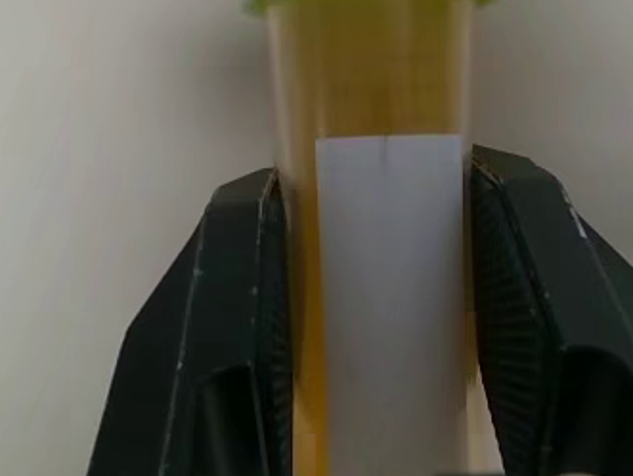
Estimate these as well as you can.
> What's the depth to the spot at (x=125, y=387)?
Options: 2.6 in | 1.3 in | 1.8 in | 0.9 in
2.6 in
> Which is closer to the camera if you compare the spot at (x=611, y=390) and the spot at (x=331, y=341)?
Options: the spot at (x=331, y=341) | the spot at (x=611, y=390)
the spot at (x=611, y=390)
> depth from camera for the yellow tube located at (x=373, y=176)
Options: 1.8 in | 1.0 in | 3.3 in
3.3 in
